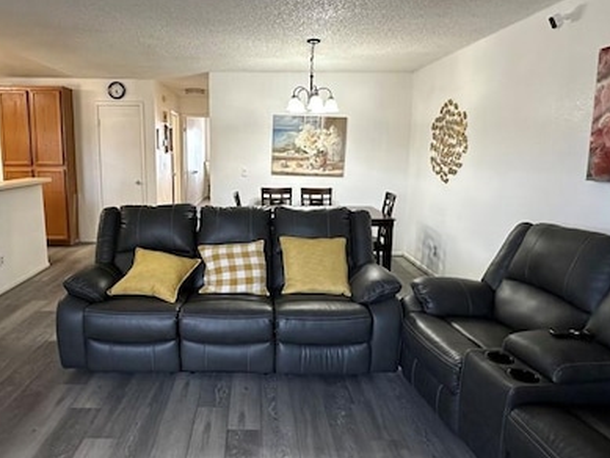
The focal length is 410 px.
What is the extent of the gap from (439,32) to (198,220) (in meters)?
2.58

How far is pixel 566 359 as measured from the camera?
6.03ft

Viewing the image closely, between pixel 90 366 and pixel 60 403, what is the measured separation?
0.29m

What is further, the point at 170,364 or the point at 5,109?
the point at 5,109

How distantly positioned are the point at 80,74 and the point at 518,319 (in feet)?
18.7

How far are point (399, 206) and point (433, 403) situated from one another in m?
3.83

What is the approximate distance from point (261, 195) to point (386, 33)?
2502mm

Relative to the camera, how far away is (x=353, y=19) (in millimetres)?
3156

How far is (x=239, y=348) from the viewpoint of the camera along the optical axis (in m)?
2.56

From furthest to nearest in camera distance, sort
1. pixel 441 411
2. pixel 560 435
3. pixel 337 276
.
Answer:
pixel 337 276 > pixel 441 411 > pixel 560 435

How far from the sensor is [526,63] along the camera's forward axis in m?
3.29

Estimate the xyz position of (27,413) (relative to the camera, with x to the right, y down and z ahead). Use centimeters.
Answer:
(-154, 101, 213)

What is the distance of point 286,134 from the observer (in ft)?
18.0

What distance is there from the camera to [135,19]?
2.95 metres

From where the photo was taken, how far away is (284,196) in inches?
200

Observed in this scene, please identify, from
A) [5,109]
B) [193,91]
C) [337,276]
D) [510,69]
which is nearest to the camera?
[337,276]

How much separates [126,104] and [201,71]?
4.83 feet

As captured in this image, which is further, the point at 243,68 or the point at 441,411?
the point at 243,68

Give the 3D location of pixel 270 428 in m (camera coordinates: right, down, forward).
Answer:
(-0.20, 1.04, 2.21)

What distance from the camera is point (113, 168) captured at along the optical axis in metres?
5.94

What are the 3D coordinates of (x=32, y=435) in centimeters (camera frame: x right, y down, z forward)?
(-140, 105, 198)

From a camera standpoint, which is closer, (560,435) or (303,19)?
(560,435)

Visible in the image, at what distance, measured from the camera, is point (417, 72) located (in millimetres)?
5439
